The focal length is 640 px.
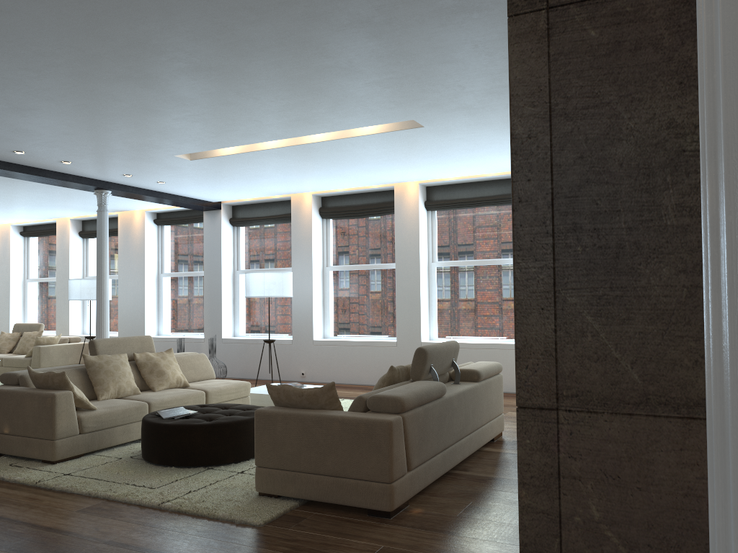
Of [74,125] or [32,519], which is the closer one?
[32,519]

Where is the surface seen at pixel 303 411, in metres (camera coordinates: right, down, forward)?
(-0.42, 0.87, 4.11)

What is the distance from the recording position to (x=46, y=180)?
8.21m

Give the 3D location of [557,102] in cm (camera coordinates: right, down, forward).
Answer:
(47, -43, 160)

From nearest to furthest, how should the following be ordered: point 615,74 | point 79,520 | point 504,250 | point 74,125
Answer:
point 615,74, point 79,520, point 74,125, point 504,250

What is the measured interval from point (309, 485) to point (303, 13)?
2.88 metres

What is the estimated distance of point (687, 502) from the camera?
4.74 feet

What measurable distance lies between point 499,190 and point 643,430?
7907 mm

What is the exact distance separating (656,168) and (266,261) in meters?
9.85

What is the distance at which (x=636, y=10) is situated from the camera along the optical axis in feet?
4.99

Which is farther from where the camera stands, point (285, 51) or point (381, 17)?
point (285, 51)

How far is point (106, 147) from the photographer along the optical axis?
22.9ft

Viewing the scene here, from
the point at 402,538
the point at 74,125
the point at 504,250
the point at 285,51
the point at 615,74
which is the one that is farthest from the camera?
the point at 504,250

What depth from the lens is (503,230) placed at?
30.1 ft

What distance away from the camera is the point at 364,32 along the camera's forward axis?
406 centimetres

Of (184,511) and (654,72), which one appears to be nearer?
(654,72)

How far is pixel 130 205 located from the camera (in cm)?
1110

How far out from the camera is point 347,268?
1027 centimetres

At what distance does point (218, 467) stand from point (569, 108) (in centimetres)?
419

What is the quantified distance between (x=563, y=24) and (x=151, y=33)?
3185 mm

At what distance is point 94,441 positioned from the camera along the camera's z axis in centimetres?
544

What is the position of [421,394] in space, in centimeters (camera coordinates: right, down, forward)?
(35, 78, 423)

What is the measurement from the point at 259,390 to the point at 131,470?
123 inches
